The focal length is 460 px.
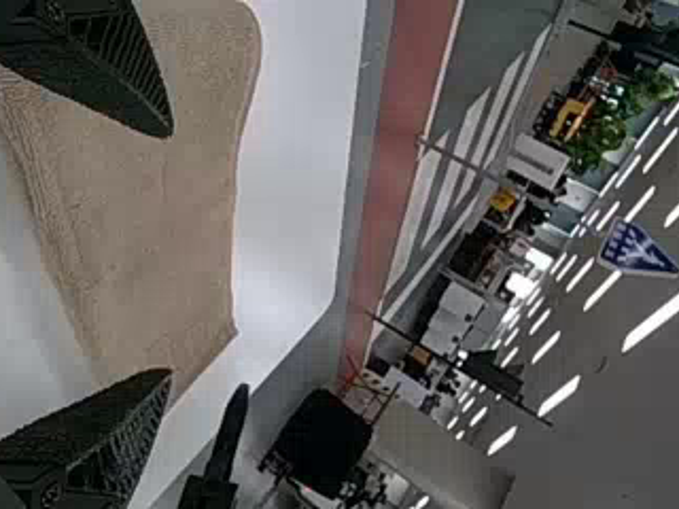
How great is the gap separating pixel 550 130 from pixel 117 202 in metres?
9.45

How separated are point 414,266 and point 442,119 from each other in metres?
2.98

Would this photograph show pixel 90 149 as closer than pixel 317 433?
Yes

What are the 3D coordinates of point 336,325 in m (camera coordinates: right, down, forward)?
(-0.027, 0.700, 4.535)

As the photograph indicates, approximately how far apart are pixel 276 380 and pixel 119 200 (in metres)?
3.70

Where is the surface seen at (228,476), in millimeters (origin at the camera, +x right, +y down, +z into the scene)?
(-124, 249, 518)

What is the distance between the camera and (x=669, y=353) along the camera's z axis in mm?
4279

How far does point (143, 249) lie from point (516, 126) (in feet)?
26.24

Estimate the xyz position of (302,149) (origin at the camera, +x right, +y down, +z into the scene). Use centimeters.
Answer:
(-4.3, -12.3, 54.2)

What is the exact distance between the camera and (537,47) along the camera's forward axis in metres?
5.75

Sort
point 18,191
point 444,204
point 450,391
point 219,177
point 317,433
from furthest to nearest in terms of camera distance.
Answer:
point 450,391
point 444,204
point 317,433
point 219,177
point 18,191

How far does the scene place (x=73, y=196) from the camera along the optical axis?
297 millimetres

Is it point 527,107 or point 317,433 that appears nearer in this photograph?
point 317,433

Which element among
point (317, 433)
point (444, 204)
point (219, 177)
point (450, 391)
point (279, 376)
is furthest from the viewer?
point (450, 391)

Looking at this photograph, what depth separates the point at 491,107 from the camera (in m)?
5.27

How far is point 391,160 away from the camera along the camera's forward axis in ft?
11.00

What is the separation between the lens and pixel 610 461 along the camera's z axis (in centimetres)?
426.9

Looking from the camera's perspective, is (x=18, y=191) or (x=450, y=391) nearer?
(x=18, y=191)

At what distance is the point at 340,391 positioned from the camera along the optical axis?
21.335ft

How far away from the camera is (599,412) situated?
5.08 m

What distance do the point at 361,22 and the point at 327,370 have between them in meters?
5.08

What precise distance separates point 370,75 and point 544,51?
16.291ft

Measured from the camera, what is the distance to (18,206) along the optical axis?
294mm
